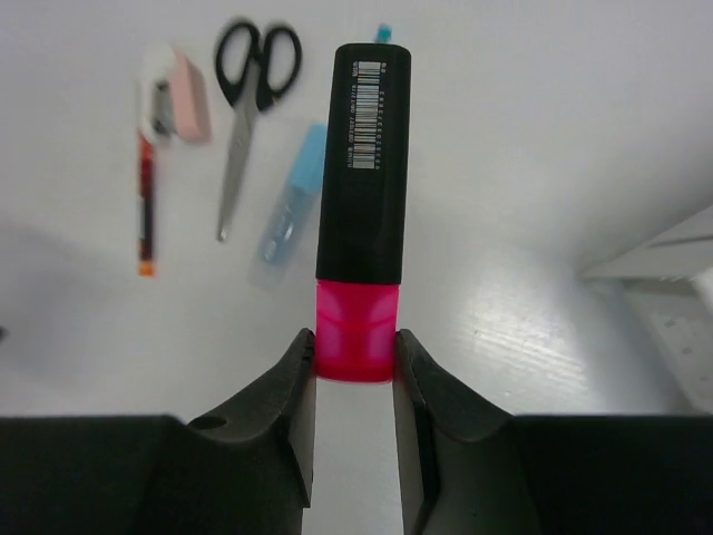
- required jaw opening for the pink pen: 1.0 inches
- longest side of the pink pen: 4.1 inches
